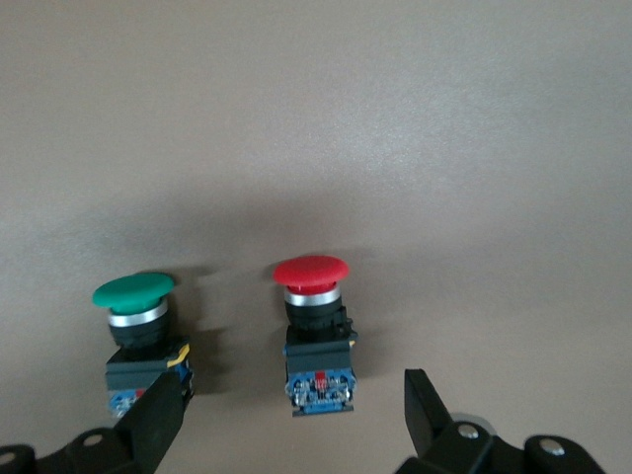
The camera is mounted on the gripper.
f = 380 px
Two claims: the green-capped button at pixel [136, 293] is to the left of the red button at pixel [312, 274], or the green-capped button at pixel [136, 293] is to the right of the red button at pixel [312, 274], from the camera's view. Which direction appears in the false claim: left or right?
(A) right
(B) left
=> A
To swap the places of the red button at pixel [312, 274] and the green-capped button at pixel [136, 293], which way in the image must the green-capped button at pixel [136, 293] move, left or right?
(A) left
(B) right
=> B
